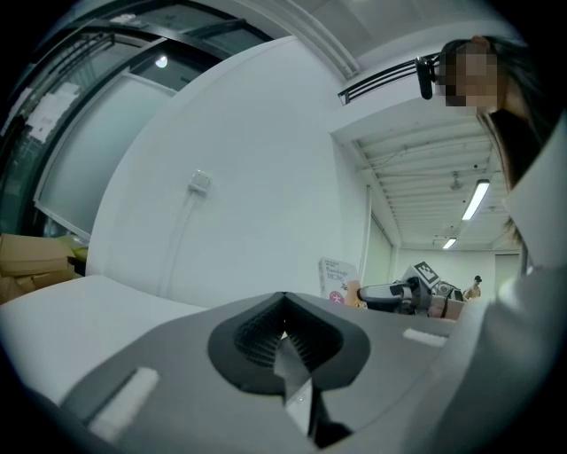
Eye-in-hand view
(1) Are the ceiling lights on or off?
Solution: On
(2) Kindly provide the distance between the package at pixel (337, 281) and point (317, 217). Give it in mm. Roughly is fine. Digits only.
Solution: 860
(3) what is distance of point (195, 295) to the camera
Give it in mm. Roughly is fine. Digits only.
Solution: 497
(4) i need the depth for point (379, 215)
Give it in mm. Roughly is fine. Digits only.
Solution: 2583
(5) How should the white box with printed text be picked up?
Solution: Grip it gently by its sides so it isn't crushed or tipped over.
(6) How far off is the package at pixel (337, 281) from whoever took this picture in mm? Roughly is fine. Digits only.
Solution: 203
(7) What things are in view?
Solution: Gripper, person, white wall, wall socket, windows, ceiling lights, boxes, robotic equipment
